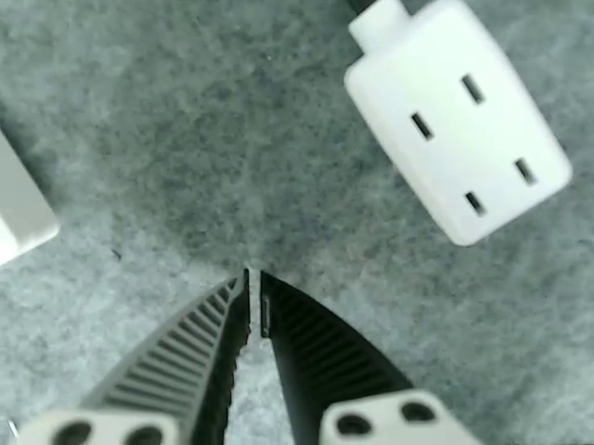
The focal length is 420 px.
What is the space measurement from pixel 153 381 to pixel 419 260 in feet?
0.259

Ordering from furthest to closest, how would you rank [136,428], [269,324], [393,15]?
[269,324] → [393,15] → [136,428]

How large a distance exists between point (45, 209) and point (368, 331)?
3.84 inches

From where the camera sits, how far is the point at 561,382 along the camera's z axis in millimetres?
143

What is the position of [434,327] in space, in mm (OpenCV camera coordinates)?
(44, 33, 133)

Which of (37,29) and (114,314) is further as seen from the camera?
(114,314)

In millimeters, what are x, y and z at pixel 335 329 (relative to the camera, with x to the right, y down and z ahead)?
(9, 25, 99)

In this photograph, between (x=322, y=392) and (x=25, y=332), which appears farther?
(x=25, y=332)

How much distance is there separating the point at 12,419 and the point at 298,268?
0.116 m

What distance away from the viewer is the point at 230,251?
0.398ft

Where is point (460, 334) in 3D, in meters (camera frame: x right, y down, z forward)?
(0.053, 0.035, 0.134)

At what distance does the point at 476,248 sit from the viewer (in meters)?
0.122

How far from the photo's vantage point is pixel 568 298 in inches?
5.10

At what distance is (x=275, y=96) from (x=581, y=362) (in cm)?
13.2

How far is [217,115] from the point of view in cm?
10.7

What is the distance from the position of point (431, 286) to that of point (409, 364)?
0.030 m

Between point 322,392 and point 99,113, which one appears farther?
point 99,113

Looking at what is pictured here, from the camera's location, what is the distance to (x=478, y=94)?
0.086 m

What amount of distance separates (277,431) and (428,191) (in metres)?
0.104

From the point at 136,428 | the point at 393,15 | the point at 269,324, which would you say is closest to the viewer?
the point at 136,428

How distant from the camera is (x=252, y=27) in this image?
99mm

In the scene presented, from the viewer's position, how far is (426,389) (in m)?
0.143

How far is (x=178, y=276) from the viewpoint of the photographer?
124 mm
